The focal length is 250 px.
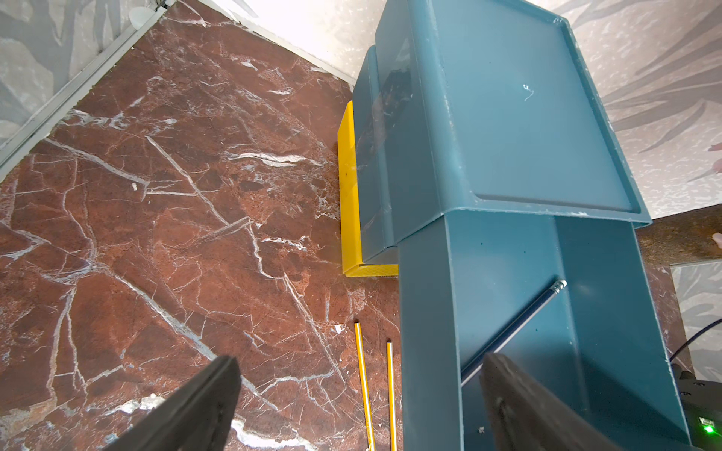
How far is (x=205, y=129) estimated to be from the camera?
33.4cm

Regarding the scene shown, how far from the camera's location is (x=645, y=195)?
1.737 ft

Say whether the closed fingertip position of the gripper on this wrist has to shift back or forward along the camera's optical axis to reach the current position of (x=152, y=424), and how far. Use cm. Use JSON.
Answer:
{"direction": "back", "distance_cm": 3.2}

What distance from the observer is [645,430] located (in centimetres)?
18.3

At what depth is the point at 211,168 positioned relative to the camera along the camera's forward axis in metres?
0.322

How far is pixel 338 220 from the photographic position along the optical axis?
35.7 centimetres

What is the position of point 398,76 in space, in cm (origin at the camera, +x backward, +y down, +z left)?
(-20.4, -11.2, -3.2)

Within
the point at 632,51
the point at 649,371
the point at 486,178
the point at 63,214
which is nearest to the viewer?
the point at 486,178

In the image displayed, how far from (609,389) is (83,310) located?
472 millimetres

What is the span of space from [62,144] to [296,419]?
0.381 m

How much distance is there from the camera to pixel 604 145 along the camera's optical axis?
0.702 feet

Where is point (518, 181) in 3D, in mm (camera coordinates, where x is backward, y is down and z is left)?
(-161, -25, -101)

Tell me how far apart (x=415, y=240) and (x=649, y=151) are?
563 mm

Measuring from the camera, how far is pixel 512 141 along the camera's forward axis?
17.2 cm

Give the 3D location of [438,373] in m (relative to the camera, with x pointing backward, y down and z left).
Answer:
(-0.140, 0.077, -0.044)

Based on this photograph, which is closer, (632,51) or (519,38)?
(519,38)

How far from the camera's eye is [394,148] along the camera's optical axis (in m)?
0.208

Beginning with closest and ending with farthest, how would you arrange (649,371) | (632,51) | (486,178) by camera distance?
(486,178), (649,371), (632,51)

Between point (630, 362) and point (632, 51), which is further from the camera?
point (632, 51)

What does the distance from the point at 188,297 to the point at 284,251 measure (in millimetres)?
109

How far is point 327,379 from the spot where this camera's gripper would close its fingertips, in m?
0.232

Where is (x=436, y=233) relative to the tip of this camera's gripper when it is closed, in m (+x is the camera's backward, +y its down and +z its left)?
(-0.059, -0.045, -0.047)

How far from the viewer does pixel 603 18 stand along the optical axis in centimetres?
31.9

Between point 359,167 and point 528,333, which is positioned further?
point 359,167

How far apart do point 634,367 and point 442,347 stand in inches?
7.03

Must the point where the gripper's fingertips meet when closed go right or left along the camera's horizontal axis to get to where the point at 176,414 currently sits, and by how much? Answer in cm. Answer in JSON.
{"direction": "left", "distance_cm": 4.8}

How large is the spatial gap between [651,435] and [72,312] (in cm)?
48.8
